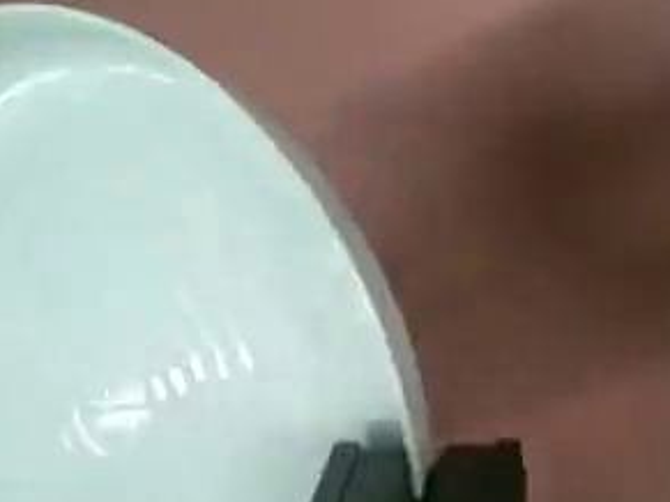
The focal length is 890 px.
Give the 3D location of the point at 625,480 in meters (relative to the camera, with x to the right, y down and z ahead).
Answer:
(0.172, 0.137, 0.515)

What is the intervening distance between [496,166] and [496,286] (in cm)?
7.1

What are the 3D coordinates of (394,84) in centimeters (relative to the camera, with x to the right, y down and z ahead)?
(3.4, -9.4, 49.9)

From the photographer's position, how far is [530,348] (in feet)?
1.688

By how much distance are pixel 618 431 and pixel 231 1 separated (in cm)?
33.7

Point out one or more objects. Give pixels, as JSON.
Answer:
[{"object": "pale mint-green round shallow plate", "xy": [88, 335]}]

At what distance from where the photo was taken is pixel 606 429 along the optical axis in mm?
510

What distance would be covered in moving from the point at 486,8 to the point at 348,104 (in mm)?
99

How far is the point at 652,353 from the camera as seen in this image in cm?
48.5

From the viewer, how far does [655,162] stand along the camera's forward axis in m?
0.452

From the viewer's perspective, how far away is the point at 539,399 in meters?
0.522

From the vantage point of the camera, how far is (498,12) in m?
0.463

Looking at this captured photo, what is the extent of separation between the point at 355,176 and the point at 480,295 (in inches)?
3.98

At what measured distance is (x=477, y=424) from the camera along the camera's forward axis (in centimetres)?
54.5

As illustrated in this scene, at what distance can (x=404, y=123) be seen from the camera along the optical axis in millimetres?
504
